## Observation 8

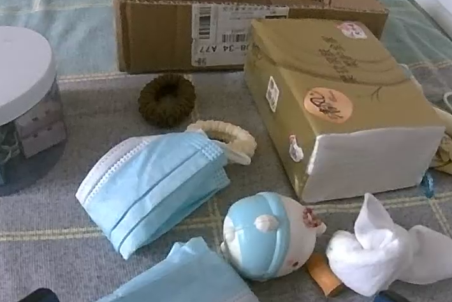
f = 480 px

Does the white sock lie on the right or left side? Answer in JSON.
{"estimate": "right"}
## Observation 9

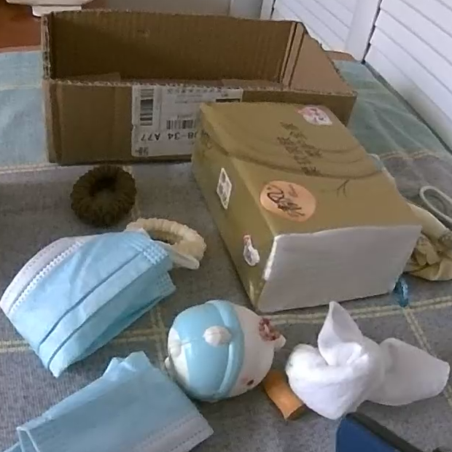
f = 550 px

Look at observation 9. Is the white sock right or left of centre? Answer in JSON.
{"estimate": "right"}
